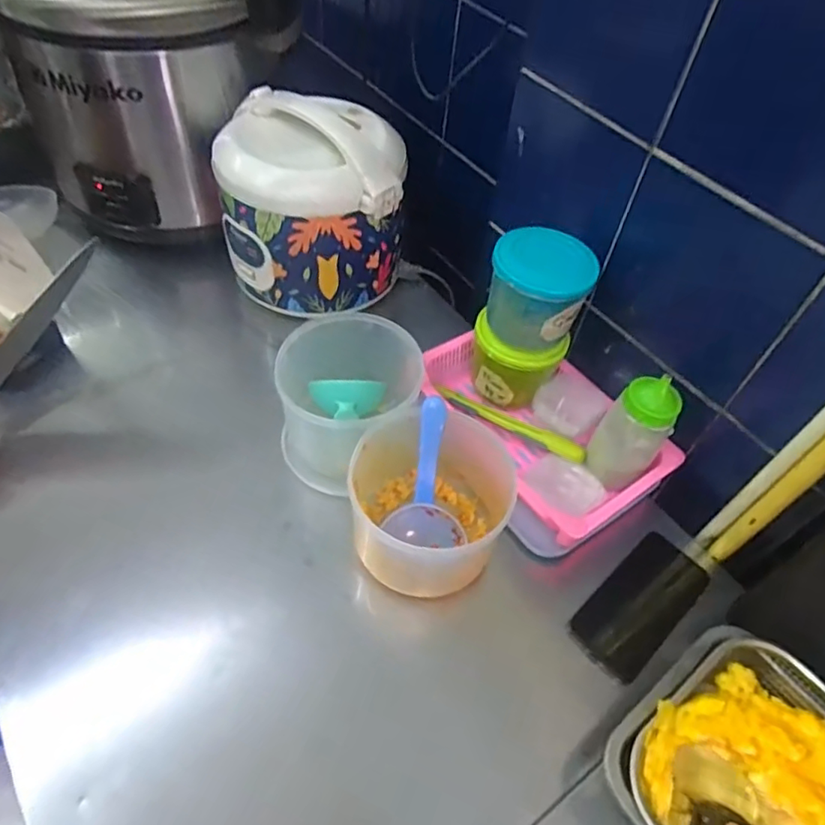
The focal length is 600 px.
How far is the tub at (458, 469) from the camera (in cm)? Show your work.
Edge pixels: (418, 413), (418, 598)
Physical size ≈ 19.7 cm
Size in pixels = 598 − 413 = 185 px
Depth = focal length × physical size ÷ size in pixels = 600 × 19.7 ÷ 185 = 63.9 cm
